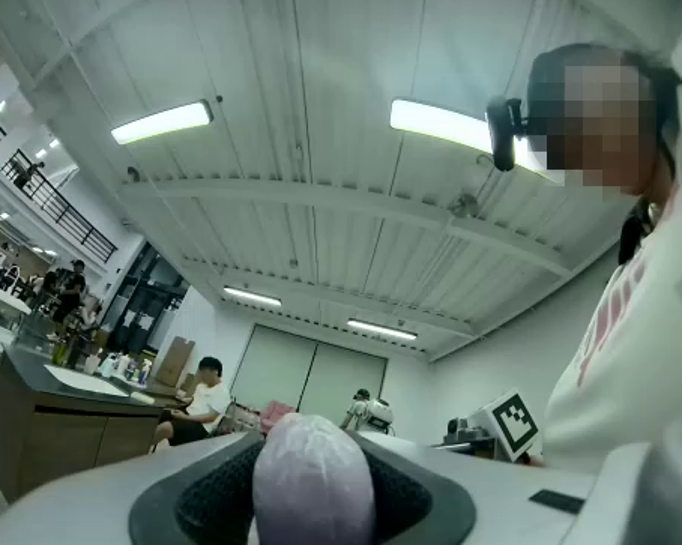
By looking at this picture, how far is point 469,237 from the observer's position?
6.522 ft

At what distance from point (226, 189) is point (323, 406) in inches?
183.37

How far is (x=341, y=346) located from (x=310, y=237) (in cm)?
329.7

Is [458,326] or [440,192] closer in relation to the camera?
[440,192]

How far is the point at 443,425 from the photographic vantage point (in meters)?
3.467

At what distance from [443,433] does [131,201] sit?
6471mm

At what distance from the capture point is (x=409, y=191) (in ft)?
6.565

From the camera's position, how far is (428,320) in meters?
3.542

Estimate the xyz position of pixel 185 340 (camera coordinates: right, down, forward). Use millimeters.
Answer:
(-3924, 1612, 4687)

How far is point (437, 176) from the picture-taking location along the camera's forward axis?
1.815m

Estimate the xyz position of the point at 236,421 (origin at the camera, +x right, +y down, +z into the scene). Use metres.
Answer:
(-2.178, 3.160, 3.802)

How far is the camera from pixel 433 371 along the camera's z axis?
15.925 feet

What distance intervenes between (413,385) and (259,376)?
367.4 cm

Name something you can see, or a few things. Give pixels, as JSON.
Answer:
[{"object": "dark cabinet", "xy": [57, 436]}]

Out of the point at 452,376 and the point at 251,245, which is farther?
the point at 452,376

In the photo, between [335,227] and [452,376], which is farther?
[452,376]

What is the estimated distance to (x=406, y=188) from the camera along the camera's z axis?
1.984 meters

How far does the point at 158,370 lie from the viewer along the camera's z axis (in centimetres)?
410.6
